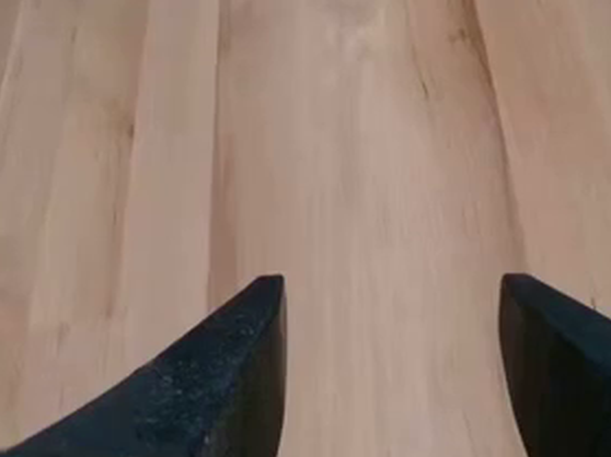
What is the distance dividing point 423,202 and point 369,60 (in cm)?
8.5

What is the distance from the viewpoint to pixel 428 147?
314 millimetres

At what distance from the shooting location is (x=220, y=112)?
358 millimetres

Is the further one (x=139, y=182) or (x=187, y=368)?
(x=139, y=182)

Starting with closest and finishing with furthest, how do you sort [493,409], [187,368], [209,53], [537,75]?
1. [187,368]
2. [493,409]
3. [537,75]
4. [209,53]

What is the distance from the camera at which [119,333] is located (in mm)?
320

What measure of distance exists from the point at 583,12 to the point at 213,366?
0.999ft

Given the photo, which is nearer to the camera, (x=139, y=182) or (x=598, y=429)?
(x=598, y=429)

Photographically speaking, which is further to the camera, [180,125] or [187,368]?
[180,125]

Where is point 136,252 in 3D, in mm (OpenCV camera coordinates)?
(-77, 10, 334)

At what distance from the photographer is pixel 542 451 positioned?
92 millimetres

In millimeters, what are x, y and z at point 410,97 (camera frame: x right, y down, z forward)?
(49, -62, 328)

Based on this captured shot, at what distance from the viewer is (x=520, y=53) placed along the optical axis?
0.32 metres

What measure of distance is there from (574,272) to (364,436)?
0.10m

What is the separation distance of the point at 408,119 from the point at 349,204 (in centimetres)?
4.9

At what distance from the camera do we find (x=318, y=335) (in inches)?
11.39

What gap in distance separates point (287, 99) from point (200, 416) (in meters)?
0.29

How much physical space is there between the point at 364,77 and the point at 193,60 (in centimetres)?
9.9

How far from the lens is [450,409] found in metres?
0.26

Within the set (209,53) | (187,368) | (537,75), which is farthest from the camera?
(209,53)

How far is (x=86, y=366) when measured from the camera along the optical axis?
1.032 feet

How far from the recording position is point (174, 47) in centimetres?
39.1

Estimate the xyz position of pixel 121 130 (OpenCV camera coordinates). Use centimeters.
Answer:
(-9.5, -5.2, 37.3)
